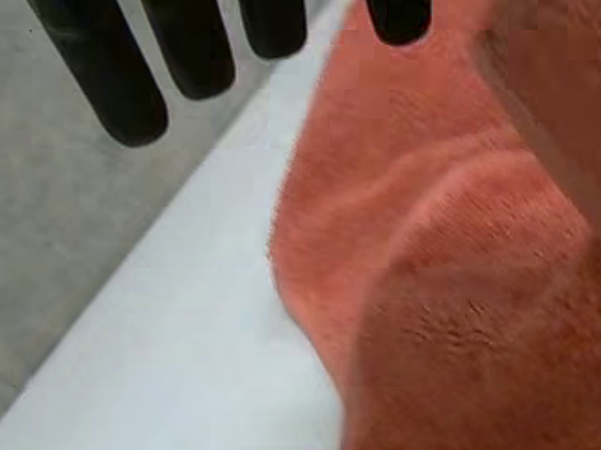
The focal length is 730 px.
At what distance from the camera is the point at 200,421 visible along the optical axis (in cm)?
32.0

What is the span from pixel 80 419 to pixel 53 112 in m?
0.303

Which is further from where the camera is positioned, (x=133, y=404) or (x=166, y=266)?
(x=166, y=266)

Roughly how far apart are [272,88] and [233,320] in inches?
15.67

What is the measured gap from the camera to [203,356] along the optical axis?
366 millimetres

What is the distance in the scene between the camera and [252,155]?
1.943 feet

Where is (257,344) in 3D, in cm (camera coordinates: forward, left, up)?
(33.3, 1.9, -5.4)

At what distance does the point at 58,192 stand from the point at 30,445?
0.232 metres

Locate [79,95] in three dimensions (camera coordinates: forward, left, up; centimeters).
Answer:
(65.9, 18.8, 11.1)

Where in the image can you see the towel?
(538,443)

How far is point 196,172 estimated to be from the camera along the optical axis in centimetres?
70.2

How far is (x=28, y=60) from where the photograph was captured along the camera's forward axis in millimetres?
638

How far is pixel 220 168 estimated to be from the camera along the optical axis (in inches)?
25.30

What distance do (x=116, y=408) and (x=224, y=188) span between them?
21.7 cm

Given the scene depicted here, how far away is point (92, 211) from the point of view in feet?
2.114

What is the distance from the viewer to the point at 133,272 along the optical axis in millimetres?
593
